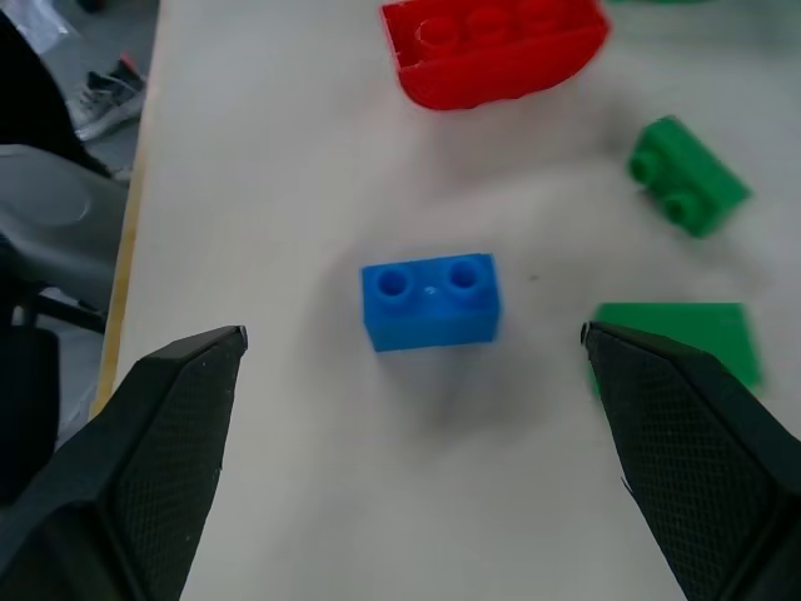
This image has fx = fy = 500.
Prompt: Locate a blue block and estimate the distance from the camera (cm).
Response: (431, 302), 11.2cm

